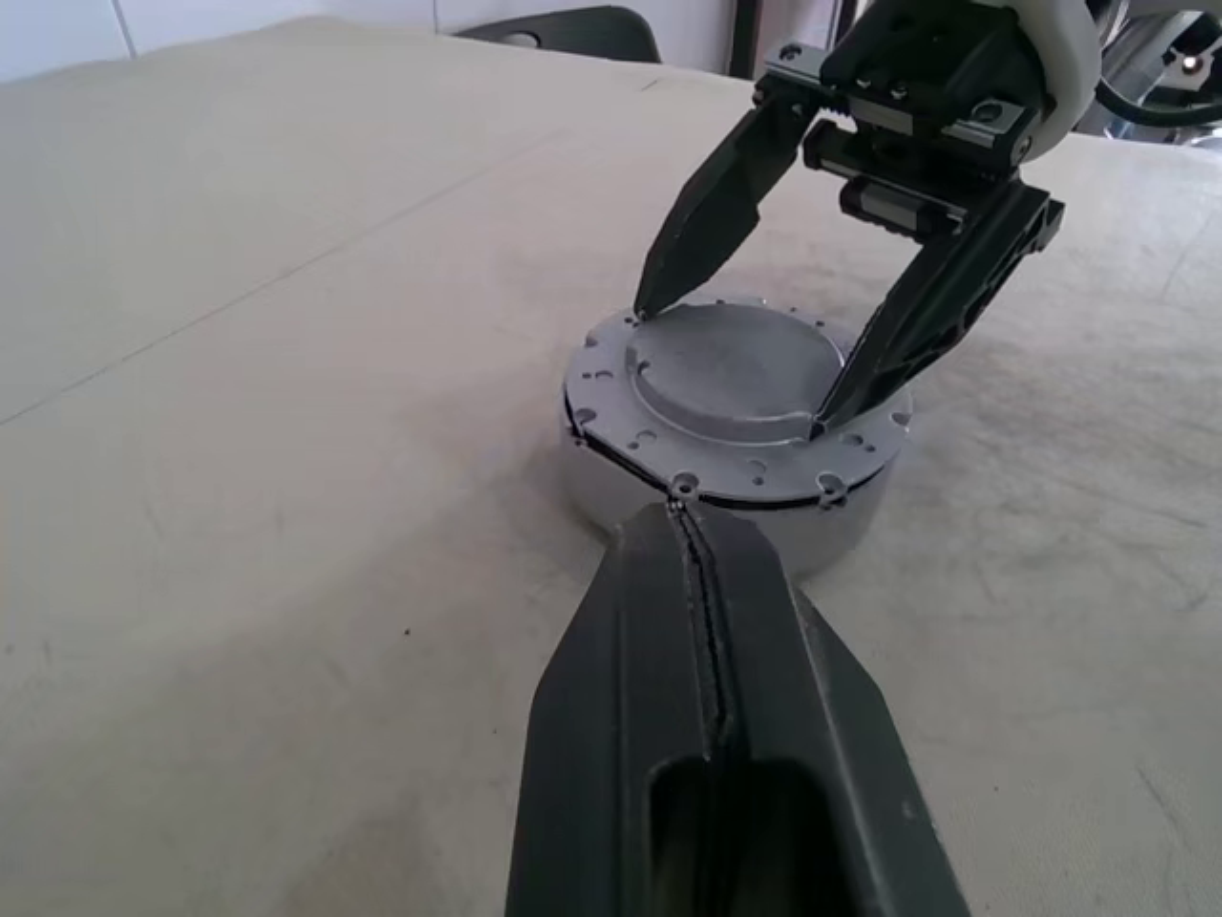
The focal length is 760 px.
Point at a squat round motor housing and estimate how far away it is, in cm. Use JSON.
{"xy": [694, 402], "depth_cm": 19.2}
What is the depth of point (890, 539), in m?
0.208
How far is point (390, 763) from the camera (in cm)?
15.5
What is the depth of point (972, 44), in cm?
17.3
